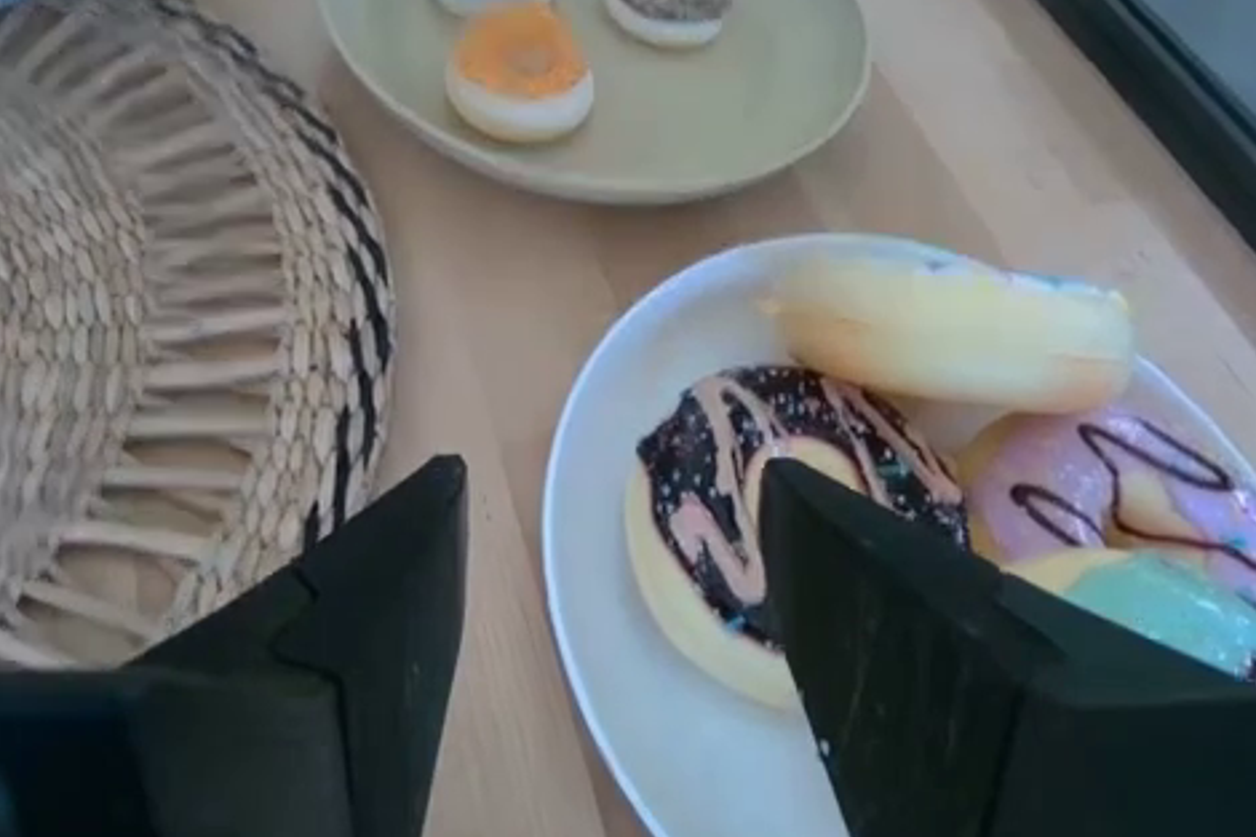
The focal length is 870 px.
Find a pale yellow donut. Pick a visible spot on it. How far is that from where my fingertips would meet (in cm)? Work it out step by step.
Where the fingertips would meet: pixel (609, 516), depth ≈ 10.9 cm
Pale yellow donut: pixel (947, 330), depth ≈ 19.0 cm
Forward = object depth − fingertip depth = 19.0 − 10.9 = 8.1 cm
Right of the fingertips ≈ 8.2 cm
Down from the fingertips ≈ -2.7 cm
Total distance = √(forward² + right² + down²) = √(8.1² + 8.2² + (-2.7)²) = 11.8 cm
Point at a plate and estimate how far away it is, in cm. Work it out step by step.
Position in the image: (717, 113)
Opposite edges: (338, 46), (867, 46)
Span in the image = 867 − 338 = 529 px
Physical span ≈ 18.5 cm
Distance = focal length × physical span ÷ span in the image = 870 × 18.5 ÷ 529 = 30.4 cm
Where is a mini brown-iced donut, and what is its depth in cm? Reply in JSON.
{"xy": [762, 413], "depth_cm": 21.1}
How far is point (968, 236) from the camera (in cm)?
29.5
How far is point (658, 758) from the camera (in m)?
0.18
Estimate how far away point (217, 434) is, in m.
0.22
